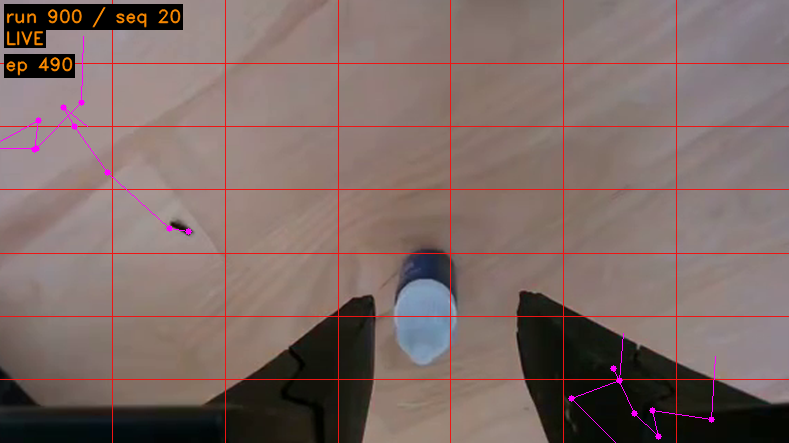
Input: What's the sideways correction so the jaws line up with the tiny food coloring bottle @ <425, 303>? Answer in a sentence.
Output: To be in line with the tiny food coloring bottle @ <425, 303>, the fingertips should slide 0.3 cm left.
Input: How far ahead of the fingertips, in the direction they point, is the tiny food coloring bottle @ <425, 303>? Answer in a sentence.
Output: The fingertips would draw level with the tiny food coloring bottle @ <425, 303> after a forward move of 1.4 cm.
